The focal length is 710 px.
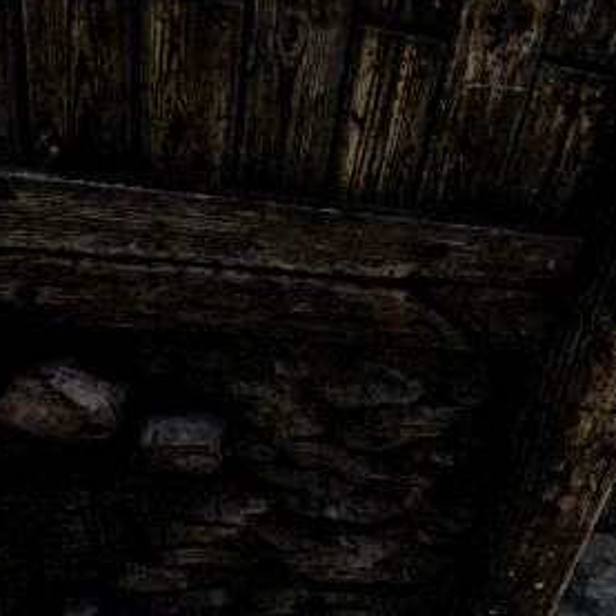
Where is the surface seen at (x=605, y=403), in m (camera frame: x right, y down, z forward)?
(0.91, 0.28, 2.23)

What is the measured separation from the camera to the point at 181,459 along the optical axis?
2.08 meters

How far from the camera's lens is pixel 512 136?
181 cm

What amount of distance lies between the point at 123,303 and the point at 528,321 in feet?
3.79

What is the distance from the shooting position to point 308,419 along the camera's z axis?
224cm

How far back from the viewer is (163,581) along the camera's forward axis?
2.53m

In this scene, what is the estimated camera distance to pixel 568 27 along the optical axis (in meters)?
1.66

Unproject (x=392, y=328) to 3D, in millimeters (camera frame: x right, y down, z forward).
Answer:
(237, 48, 2034)

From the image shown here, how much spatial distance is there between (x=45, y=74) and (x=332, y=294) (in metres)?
0.90

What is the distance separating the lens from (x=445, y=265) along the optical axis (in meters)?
1.94

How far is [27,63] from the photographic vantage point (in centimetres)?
150

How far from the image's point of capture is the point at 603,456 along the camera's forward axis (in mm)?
2361

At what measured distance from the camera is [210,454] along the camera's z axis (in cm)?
210

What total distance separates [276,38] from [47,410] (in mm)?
1125

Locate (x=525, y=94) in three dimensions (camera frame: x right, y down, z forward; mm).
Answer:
(537, -534, 1739)
